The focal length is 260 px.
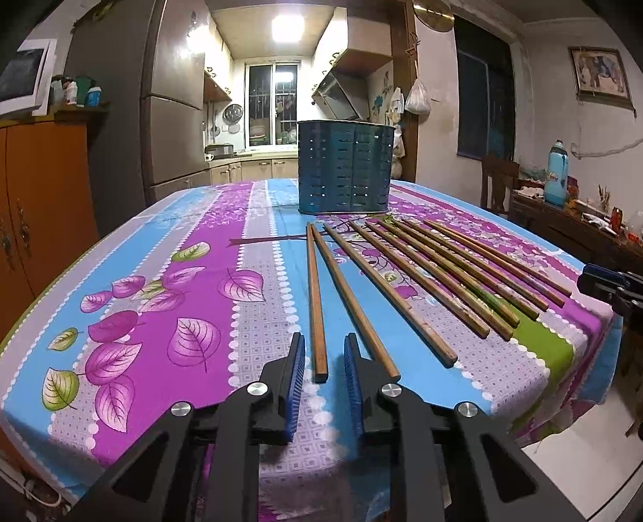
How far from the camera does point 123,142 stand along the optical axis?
0.646 meters

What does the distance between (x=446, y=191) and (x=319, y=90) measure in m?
1.969

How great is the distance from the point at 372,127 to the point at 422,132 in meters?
1.413

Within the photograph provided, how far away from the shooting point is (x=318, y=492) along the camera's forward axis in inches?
2.61

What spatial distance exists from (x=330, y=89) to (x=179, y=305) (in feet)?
9.105

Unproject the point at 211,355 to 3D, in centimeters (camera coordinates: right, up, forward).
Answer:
(-5.9, -5.0, 12.1)

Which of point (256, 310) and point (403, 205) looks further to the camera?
point (403, 205)

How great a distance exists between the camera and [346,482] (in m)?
0.068

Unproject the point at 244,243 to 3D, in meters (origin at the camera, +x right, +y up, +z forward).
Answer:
(-0.083, 0.019, 0.266)

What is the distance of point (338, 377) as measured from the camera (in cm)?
11.2

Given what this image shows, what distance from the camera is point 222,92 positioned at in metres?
2.348

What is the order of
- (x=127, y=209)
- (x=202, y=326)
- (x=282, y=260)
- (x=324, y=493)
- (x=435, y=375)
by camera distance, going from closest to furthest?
(x=324, y=493) → (x=435, y=375) → (x=202, y=326) → (x=282, y=260) → (x=127, y=209)

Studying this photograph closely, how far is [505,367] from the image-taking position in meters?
0.107

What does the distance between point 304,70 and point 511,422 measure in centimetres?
401.8

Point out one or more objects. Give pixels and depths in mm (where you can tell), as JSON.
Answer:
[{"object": "blue perforated utensil holder", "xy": [345, 171], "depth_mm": 348}, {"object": "flowered tablecloth", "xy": [179, 282], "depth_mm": 189}, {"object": "fridge", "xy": [174, 101], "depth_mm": 765}, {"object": "blue bottle", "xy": [557, 172]}]

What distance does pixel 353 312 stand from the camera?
0.155 m

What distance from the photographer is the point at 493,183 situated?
1.632 meters

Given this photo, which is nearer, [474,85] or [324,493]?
[324,493]
